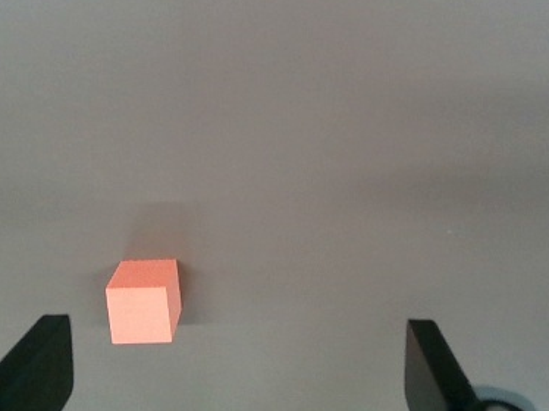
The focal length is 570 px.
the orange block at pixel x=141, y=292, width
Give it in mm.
72

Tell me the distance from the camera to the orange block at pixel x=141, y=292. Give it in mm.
556

